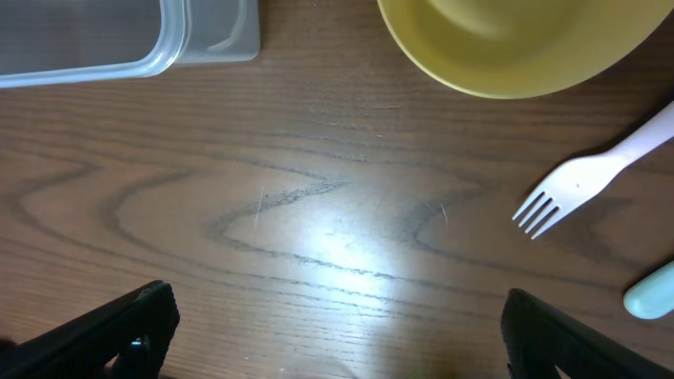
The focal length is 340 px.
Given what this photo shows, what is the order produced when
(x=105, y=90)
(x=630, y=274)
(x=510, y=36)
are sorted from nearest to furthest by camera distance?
(x=510, y=36)
(x=630, y=274)
(x=105, y=90)

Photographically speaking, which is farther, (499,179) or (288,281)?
(288,281)

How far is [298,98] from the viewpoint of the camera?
21.3 centimetres

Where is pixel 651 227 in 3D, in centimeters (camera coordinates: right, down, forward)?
(17.9, 2.2, 19.1)

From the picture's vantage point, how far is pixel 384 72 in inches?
7.77

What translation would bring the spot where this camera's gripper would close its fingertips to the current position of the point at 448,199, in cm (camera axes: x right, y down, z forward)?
(7.1, -2.8, 11.6)

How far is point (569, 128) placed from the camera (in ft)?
0.608

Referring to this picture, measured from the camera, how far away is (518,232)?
0.207m

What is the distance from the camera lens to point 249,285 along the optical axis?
264mm

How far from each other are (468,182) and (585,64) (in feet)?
0.273

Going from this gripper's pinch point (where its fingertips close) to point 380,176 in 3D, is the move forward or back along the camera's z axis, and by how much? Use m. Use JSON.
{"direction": "forward", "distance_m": 0.121}

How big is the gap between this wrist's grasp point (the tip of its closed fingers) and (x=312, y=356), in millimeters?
202

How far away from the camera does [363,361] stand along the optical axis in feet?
0.857

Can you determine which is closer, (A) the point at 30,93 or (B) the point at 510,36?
(B) the point at 510,36

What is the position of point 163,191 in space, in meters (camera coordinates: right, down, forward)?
(-0.127, 0.002, 0.254)

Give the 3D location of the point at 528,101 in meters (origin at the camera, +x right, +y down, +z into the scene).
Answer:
(0.106, -0.047, 0.186)

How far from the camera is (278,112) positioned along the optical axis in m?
0.218

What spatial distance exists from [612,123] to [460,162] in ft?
0.258

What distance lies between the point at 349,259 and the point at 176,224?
135mm

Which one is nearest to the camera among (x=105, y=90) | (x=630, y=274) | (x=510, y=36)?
(x=510, y=36)

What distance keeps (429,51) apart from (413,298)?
0.159 metres

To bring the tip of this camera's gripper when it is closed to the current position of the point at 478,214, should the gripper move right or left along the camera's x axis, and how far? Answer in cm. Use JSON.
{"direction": "right", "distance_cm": 8.9}

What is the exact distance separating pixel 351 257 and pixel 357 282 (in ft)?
0.066

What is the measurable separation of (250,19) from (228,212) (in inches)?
5.08

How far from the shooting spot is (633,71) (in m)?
0.172

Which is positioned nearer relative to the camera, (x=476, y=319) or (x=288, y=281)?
(x=476, y=319)

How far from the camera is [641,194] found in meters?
0.187
